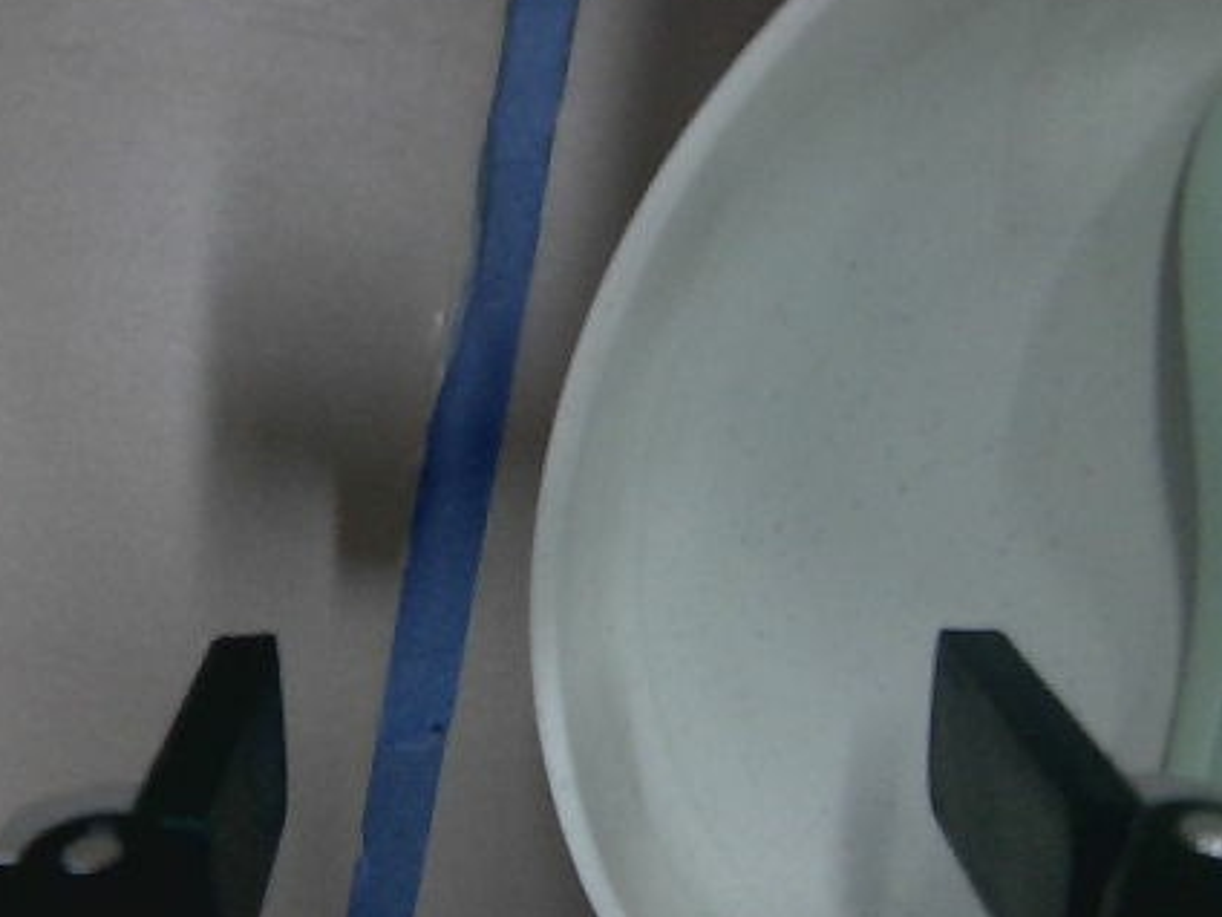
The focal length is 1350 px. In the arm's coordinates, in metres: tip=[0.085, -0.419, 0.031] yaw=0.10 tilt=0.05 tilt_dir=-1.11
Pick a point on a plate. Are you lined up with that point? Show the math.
Plate: pixel (874, 408)
Where the gripper would land: (595, 604)
Error right in the picture ≈ 0.040 m
Error up in the picture ≈ 0.025 m
Picture right, in the arm's axes = (cos(yaw), sin(yaw)) = (cos(0.10), sin(0.10)) = (0.995, 0.100)
Picture up, in the arm's axes = (-sin(yaw), cos(yaw)) = (-0.100, 0.995)
Move = error right × picture right + error up × picture up = 0.040 × (0.995, 0.100) + 0.025 × (-0.100, 0.995) = (0.037, 0.029) m
New position = tip + move = (0.085, -0.419) + (0.037, 0.029) = (0.122, -0.390) m
Distance to move = √(0.037² + 0.029²) = 0.047 m
Lined up (within 0.02 m)? 0.047 ≥ 0.02, so no
